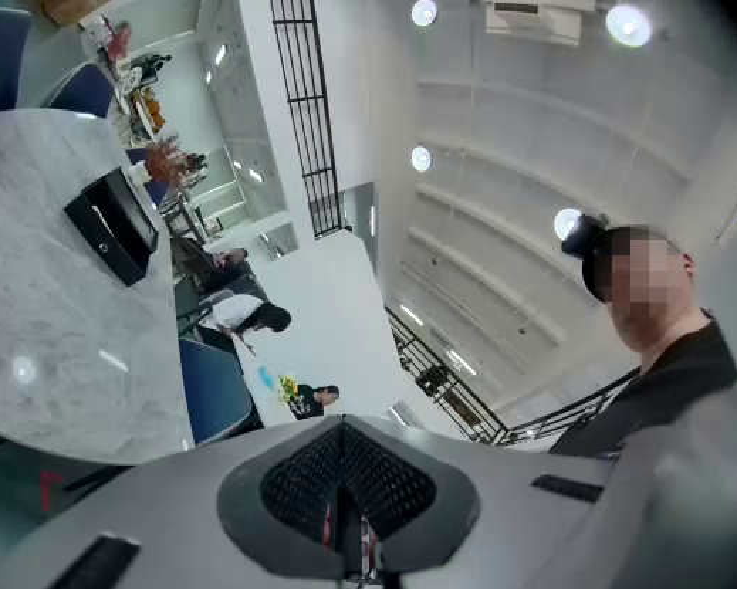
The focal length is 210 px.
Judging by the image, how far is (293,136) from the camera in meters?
3.429

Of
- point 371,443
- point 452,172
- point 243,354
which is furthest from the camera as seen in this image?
point 452,172

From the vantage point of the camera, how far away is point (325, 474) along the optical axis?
0.271 ft

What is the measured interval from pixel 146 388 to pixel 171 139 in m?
0.939

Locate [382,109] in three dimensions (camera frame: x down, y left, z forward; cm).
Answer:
(-390.0, -40.8, 382.3)

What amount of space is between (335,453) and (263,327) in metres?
1.592

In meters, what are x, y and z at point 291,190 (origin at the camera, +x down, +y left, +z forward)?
(-2.194, 1.545, 4.078)

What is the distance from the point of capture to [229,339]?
50.33 inches

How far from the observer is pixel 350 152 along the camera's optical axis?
4.252 meters

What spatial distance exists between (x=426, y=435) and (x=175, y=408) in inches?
19.67

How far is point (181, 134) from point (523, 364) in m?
10.518

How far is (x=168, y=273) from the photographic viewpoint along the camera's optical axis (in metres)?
0.612

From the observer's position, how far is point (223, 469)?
0.049 metres

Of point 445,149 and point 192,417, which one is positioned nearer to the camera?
point 192,417

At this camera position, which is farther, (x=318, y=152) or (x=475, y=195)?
(x=475, y=195)

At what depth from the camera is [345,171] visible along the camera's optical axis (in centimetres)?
451.2

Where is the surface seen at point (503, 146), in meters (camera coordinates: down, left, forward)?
(-2.906, -2.719, 3.529)

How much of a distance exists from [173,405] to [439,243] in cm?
643.9

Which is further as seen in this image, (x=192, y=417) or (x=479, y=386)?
(x=479, y=386)

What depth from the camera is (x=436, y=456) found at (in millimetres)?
67

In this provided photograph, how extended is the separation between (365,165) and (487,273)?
3.989 m

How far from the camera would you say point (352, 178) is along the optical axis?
15.508ft

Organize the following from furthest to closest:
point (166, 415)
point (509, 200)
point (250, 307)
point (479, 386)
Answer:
point (479, 386) → point (509, 200) → point (250, 307) → point (166, 415)
